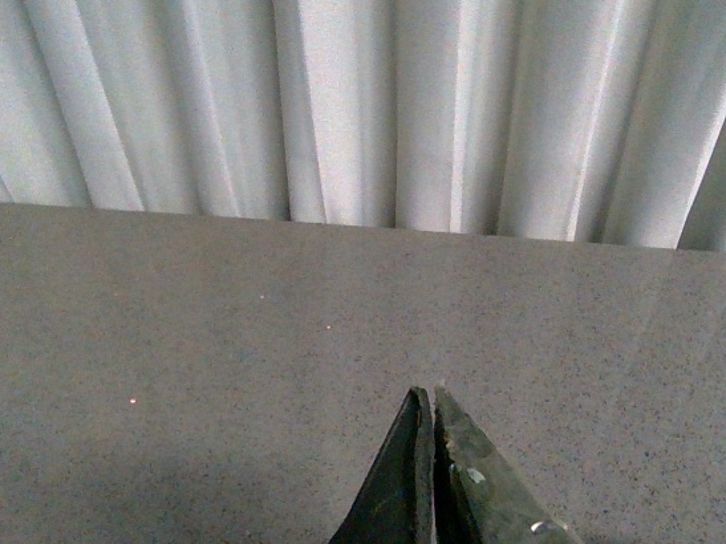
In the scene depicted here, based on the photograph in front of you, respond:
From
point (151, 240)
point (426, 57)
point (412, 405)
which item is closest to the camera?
point (412, 405)

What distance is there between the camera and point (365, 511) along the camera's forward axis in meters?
0.065

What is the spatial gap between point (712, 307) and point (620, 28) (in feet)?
0.956

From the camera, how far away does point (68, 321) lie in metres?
0.514

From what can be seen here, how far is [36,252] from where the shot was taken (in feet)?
2.093

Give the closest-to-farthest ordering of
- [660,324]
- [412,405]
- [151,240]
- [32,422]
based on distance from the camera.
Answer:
[412,405] → [32,422] → [660,324] → [151,240]

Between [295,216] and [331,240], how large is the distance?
59 millimetres

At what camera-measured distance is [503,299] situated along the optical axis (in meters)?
0.540

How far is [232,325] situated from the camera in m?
0.504

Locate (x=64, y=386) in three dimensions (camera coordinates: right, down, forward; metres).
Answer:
(-0.245, 0.094, 0.435)

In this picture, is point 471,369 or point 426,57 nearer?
point 471,369

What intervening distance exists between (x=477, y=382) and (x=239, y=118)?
1.310ft

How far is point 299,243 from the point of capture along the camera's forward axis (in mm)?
655

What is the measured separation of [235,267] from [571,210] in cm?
39.4

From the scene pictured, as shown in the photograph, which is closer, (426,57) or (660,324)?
(660,324)

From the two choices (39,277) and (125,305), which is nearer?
(125,305)

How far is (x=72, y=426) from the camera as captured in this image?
0.397 metres

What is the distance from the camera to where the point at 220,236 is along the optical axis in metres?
0.671

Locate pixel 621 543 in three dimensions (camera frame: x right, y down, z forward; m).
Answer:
(0.156, 0.164, 0.306)

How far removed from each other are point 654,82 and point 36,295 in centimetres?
67.7

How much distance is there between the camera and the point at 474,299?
0.540 metres

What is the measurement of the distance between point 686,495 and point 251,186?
21.41 inches

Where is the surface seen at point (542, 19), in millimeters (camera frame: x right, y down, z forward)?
(175, -247, 518)
